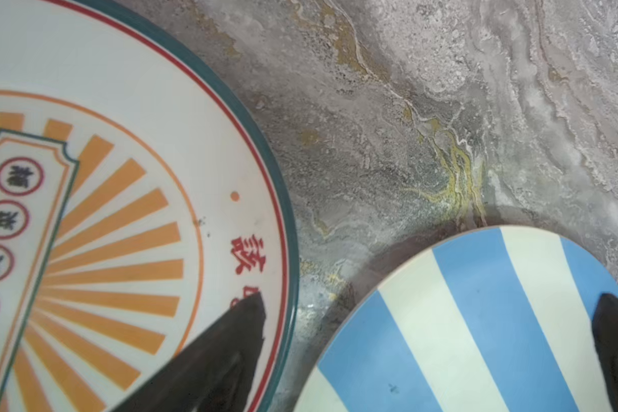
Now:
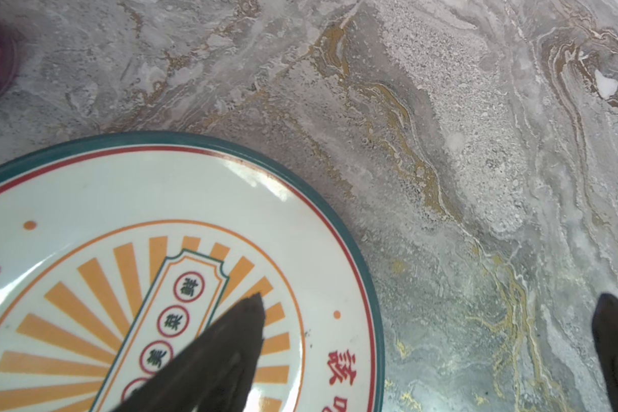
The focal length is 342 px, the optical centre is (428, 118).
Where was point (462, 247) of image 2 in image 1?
[391, 112]
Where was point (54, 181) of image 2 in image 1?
out of view
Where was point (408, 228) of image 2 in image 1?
[319, 91]
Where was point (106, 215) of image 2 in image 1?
out of view
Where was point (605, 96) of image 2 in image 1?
out of view
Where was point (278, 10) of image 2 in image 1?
out of view
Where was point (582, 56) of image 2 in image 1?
out of view
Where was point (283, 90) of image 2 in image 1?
out of view
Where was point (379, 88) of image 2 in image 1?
out of view
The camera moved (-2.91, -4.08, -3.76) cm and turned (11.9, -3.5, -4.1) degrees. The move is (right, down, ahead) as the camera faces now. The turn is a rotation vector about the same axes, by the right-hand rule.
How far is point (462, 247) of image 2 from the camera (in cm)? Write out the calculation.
Same point in image 1: (391, 112)
Lens distortion: small, but non-square pixels can throw off triangulation
Estimated depth ≈ 20.2 cm
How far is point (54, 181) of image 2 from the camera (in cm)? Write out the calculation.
Same point in image 1: out of view, so can't triangulate
Estimated depth ≈ 14.1 cm
